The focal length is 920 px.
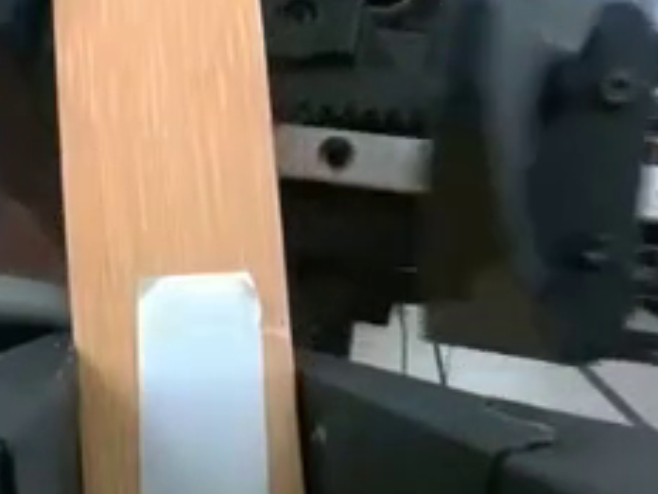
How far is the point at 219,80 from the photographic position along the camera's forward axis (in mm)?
101

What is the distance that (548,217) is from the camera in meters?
0.153

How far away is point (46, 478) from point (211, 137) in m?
0.043

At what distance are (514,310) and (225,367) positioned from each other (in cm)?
6.8

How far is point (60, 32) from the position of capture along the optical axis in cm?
10.0

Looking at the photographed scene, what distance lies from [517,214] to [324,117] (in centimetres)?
4.6

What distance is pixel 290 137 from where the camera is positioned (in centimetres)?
17.3

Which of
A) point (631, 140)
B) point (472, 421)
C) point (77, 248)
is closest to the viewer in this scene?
point (472, 421)

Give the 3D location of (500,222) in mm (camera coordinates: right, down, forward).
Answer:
(23, -4, 138)

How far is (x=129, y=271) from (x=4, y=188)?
0.061m

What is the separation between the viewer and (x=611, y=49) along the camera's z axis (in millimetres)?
157

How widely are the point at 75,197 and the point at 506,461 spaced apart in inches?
2.10

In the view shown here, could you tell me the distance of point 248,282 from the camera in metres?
0.096

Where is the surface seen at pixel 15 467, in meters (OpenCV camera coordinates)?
(-0.021, 0.015, 0.059)

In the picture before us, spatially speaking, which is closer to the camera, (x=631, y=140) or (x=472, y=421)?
(x=472, y=421)

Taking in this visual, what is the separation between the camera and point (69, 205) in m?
0.096

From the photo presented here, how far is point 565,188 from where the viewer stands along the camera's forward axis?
0.507ft

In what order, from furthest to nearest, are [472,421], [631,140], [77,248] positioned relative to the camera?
[631,140], [77,248], [472,421]

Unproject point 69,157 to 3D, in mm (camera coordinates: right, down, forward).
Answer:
(-28, -10, 97)

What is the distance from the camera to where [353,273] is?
181 mm

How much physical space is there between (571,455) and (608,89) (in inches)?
4.07

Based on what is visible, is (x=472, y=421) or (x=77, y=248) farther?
(x=77, y=248)

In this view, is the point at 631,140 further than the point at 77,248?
Yes
